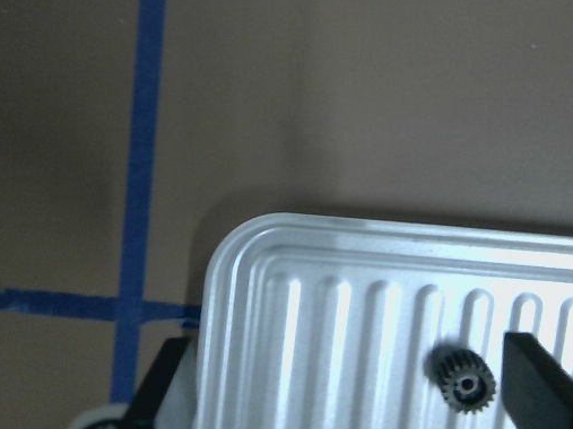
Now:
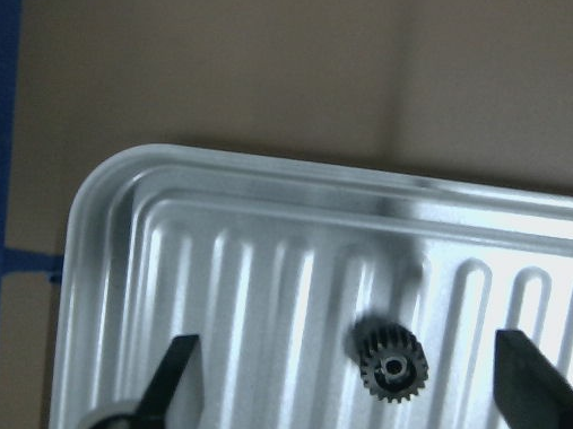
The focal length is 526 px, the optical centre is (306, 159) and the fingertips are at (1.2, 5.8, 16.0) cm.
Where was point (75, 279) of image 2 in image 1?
[208, 324]
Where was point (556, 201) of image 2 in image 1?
out of view
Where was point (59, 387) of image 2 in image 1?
[196, 416]
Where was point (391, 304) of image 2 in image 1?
[461, 332]
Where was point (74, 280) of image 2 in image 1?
[207, 325]
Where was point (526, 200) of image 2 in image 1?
[567, 243]
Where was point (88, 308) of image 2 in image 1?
[216, 348]
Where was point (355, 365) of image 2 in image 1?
[434, 384]
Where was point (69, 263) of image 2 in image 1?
[204, 311]
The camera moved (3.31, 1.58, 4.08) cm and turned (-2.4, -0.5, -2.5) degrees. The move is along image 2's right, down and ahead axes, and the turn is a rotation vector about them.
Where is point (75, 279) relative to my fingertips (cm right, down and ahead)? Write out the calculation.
Match in image 1: (208, 324)
Lens distortion: small
Without the rotation = (208, 324) rotated by (2.4, 0.5, 2.5) degrees = (207, 296)
Parallax in x = 207 - 75 = 132 px
Pixels from centre = 207 - 306 = -99 px
Depth = (focal length × move right - pixels from centre × move ahead) / parallax = (526 × 3.31 - (-99) × 4.08) / 132 = (1741.06 - (-403.92)) / 132 = 2144.98 / 132 = 16.2 cm
Right of the camera = (x - centre x) × depth / focal length = (75 - 306) × 16.2 / 526 = -7.1 cm
Down from the camera = (y - centre y) × depth / focal length = (279 - 159) × 16.2 / 526 = 3.7 cm
Offset = (right, down, depth) - fingertips = (-7.1, 3.7, 16.2) - (1.2, 5.8, 16.0) = (-8.3, -2.1, 0.2) cm
Between the fingers? no
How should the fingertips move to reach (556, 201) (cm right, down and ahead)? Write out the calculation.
Match in image 1: out of view, so can't triangulate
Depth ≈ 16.4 cm
Right of the camera = (x - centre x) × depth / focal length = (556 - 306) × 16.4 / 526 = 7.8 cm
Down from the camera = (y - centre y) × depth / focal length = (201 - 159) × 16.4 / 526 = 1.3 cm
Offset = (right, down, depth) - fingertips = (7.8, 1.3, 16.4) - (1.2, 5.8, 16.0) = (6.6, -4.5, 0.4) cm
Between the fingers? no
